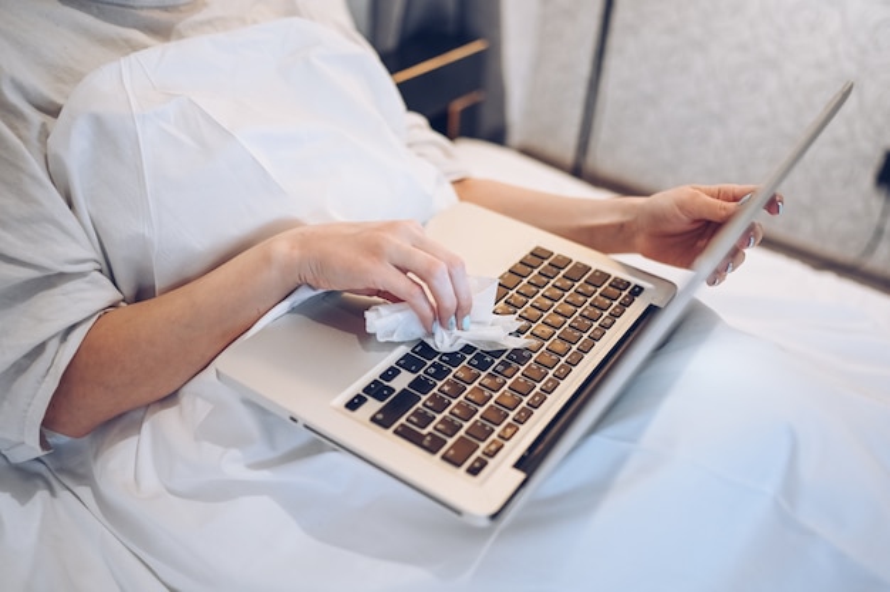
Query: Next: overall length of the laptop @ x=476, y=390. Give it in mm. Digits only.
Result: 397
